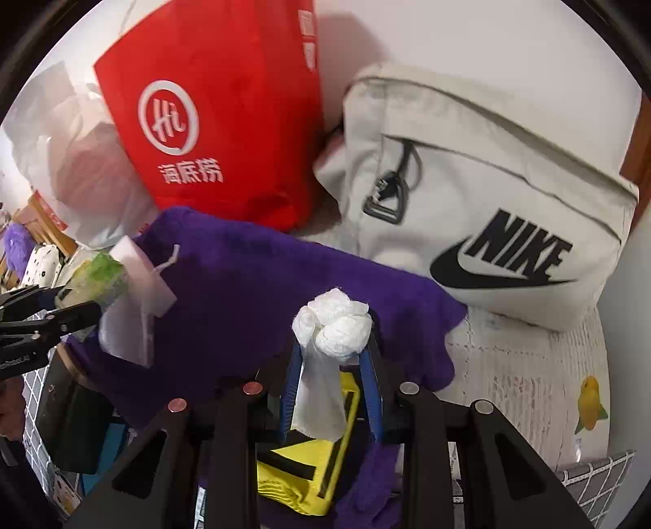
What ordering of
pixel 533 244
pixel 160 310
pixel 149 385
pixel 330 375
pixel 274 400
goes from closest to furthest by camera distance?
pixel 274 400, pixel 330 375, pixel 533 244, pixel 149 385, pixel 160 310

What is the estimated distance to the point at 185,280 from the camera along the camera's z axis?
0.783ft

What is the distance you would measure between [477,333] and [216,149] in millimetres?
285

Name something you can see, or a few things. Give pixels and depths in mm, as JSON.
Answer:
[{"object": "crumpled white tissue wad", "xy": [333, 326], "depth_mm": 105}, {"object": "grey Nike bag", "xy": [488, 211], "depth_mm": 144}, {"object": "yellow pouch", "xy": [309, 459], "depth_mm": 126}]

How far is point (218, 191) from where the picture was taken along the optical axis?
22.7cm

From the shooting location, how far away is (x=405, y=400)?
0.07 m

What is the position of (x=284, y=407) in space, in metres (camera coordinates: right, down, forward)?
(-0.014, 0.039, 0.067)

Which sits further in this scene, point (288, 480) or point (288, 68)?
point (288, 68)

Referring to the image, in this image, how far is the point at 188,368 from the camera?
183 mm

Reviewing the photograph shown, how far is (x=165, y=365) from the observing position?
0.598 feet

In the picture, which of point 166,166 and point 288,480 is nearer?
point 288,480

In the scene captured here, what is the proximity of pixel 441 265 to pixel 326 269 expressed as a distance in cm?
9.4

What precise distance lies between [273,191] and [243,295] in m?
0.10

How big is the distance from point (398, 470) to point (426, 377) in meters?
0.07

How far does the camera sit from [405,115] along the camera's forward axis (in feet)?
0.48

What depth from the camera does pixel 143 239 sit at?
0.803 ft

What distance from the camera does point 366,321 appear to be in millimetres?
107

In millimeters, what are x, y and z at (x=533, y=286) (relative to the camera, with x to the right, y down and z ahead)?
(165, 8, 155)
